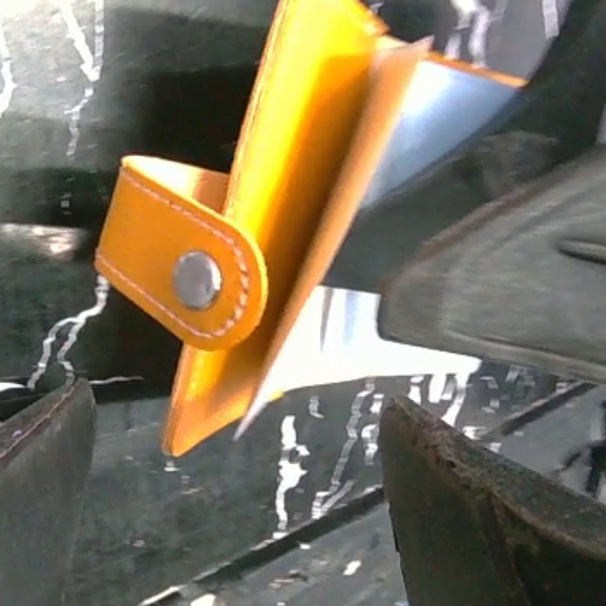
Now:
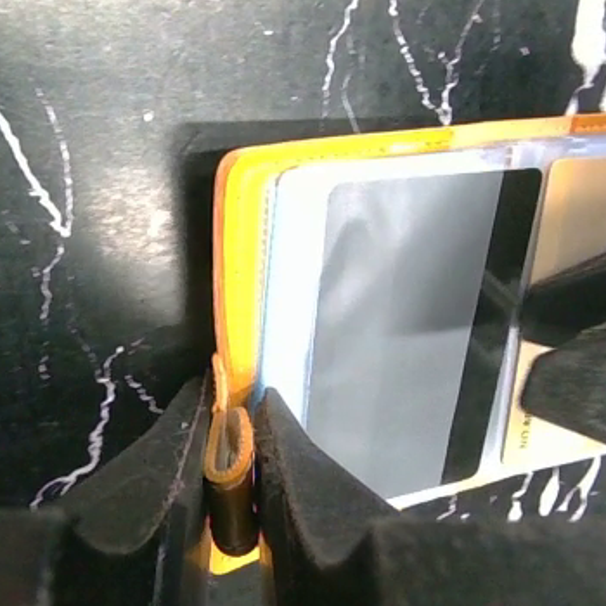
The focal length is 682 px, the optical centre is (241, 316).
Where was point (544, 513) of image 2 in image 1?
[433, 400]
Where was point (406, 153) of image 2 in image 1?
hidden
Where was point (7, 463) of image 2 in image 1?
[28, 296]
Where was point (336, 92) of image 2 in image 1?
out of view
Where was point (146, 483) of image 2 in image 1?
on the gripper
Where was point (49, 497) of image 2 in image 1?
[60, 337]
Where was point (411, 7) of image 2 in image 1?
out of view
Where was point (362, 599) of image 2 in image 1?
on the gripper
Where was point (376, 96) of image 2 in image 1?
hidden
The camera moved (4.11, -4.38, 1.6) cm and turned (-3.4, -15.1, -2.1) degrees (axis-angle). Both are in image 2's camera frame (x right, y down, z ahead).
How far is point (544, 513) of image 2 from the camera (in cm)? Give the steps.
Match in image 1: (433, 400)
Lens distortion: small
With the camera's turn undone = (433, 400) rotated by (3.4, 15.1, 2.1) degrees = (643, 378)
Parallax in y = 378 - 513 = -135 px
Pixels from centre = 378 - 316 = 62 px
Depth = (focal length * move down - pixels from centre * move ahead) / parallax = (682 * (-4.38) - 62 * 1.6) / (-135) = (-2987.16 - 99.2) / (-135) = -3086.36 / (-135) = 22.9 cm
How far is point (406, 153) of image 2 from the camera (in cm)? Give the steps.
Match in image 1: hidden, so can't triangulate
Depth by eye: about 13.9 cm
